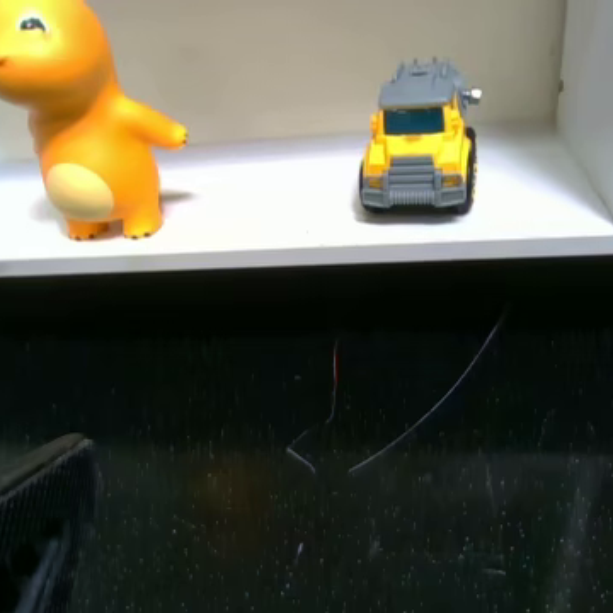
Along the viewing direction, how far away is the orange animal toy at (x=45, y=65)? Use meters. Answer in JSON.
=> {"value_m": 0.27}
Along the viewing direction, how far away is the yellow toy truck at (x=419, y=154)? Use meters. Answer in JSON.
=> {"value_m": 0.29}
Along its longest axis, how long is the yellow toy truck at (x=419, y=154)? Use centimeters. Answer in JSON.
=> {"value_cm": 8}
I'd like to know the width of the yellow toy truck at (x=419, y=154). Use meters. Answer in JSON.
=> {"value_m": 0.06}
